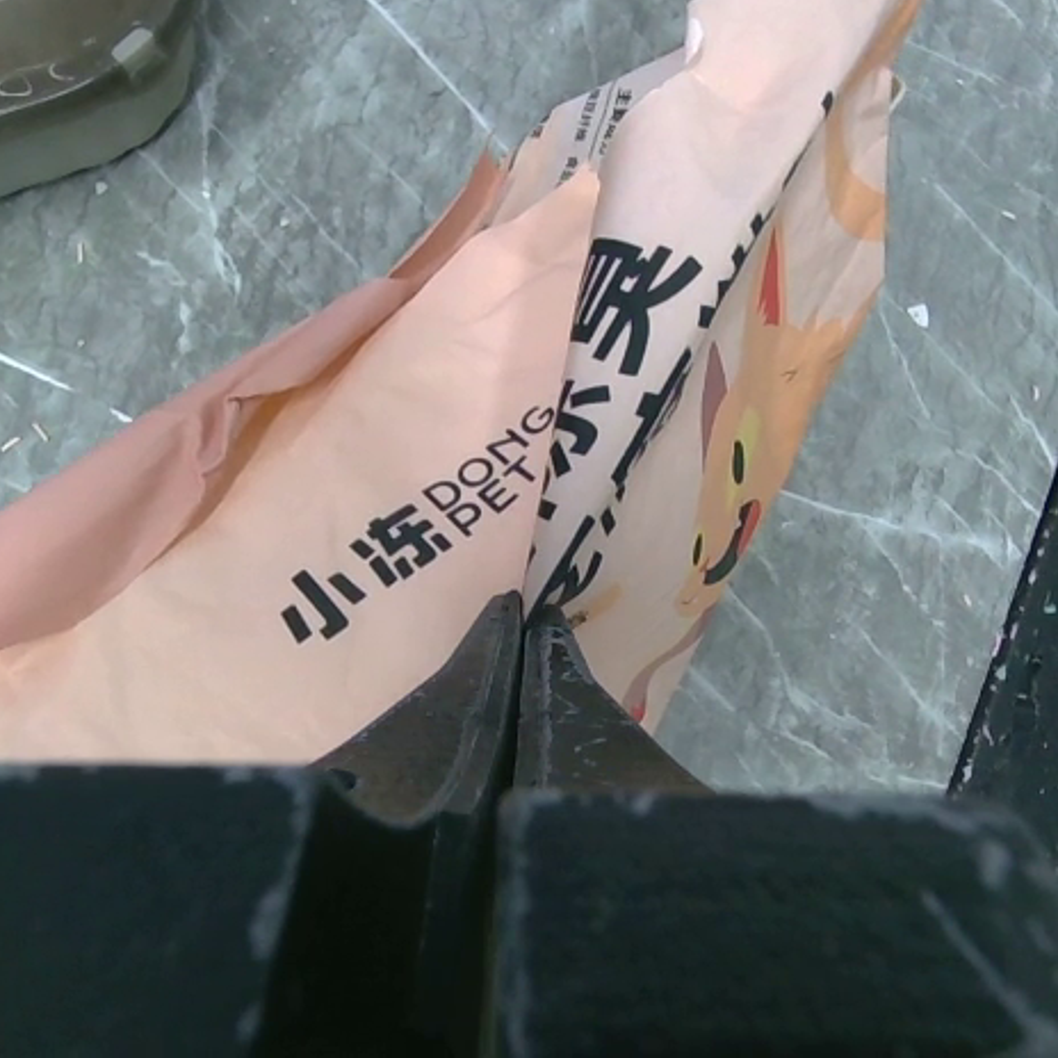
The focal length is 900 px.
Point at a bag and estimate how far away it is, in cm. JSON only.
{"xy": [669, 215], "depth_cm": 14.5}
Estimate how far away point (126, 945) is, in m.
0.031
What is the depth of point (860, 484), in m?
0.329
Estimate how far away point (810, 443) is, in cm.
33.0
